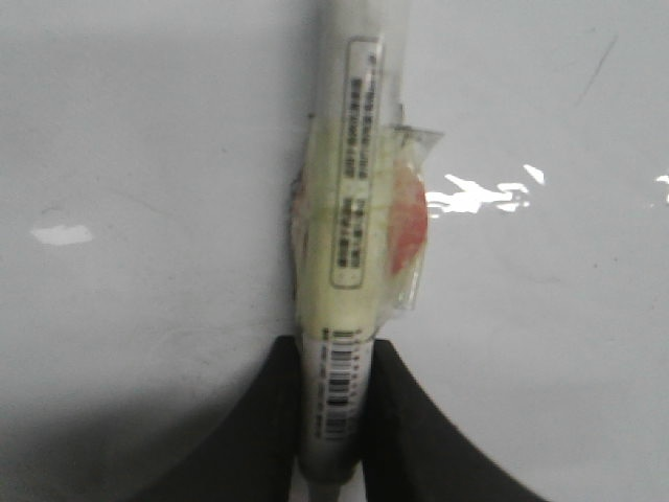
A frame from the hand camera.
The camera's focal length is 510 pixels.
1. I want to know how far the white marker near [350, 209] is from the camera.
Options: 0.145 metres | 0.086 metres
0.086 metres
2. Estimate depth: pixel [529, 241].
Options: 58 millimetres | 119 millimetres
119 millimetres
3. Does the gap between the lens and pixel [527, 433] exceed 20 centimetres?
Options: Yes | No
No
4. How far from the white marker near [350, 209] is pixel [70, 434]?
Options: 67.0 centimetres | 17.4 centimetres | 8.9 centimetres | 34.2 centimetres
8.9 centimetres
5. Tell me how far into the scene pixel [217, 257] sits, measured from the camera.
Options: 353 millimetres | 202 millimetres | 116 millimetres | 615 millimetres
116 millimetres
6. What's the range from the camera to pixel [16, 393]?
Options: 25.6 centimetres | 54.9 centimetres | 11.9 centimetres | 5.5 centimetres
11.9 centimetres
